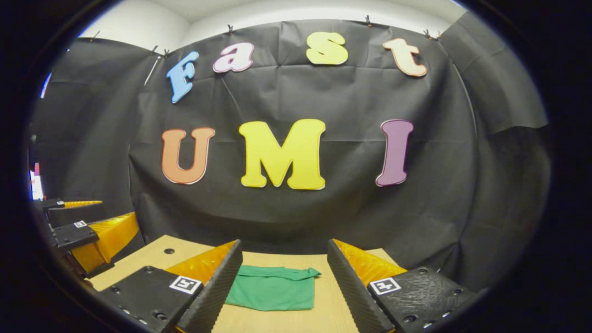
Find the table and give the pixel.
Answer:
[296,326]

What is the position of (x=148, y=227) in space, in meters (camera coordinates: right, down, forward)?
(-0.933, 0.449, 0.755)

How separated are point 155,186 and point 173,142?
1.011 feet

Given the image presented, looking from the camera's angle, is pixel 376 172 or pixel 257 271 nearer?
pixel 257 271

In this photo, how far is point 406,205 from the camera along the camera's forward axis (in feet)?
2.161

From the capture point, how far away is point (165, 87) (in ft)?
2.352

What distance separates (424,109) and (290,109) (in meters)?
0.615

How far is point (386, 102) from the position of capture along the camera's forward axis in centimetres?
63.4

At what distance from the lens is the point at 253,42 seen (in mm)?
684

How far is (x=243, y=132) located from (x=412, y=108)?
755 mm

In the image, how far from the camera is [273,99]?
0.686m

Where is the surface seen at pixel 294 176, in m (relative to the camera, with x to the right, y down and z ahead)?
(-0.005, 0.047, 0.696)

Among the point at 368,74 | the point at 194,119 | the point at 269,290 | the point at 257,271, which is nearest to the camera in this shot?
the point at 269,290

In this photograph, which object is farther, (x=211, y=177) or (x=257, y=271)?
(x=211, y=177)

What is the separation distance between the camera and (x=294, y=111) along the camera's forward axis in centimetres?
68.2

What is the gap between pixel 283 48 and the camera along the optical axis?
665 millimetres

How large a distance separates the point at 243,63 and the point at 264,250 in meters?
1.035

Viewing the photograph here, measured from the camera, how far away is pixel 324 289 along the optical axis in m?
0.455
